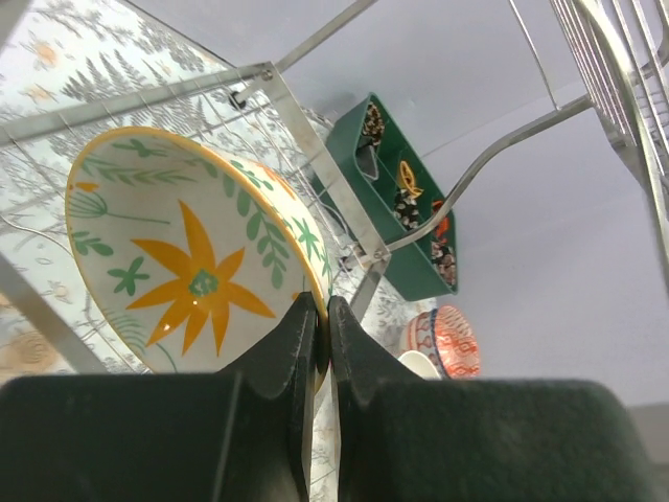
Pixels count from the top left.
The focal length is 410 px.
Question: Of point [453, 271] and point [501, 131], which is a longer way from the camera?
Answer: point [501, 131]

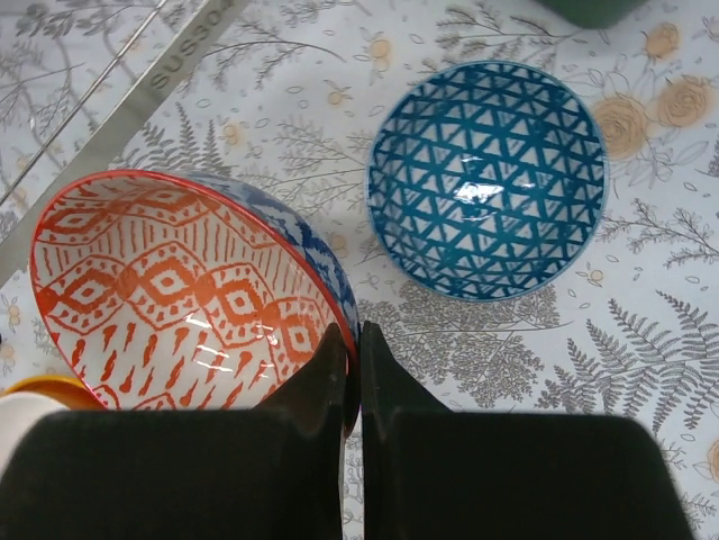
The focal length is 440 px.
Question: Of point [221, 195] and point [281, 333], which is a longer way from the camera?
Answer: point [281, 333]

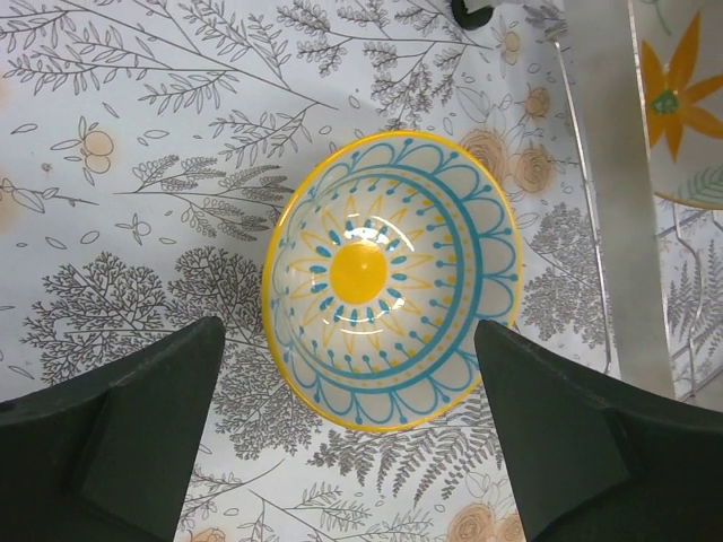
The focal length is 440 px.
Question: Of point [446, 220] and point [45, 271], which is a longer way from the camera?
Answer: point [446, 220]

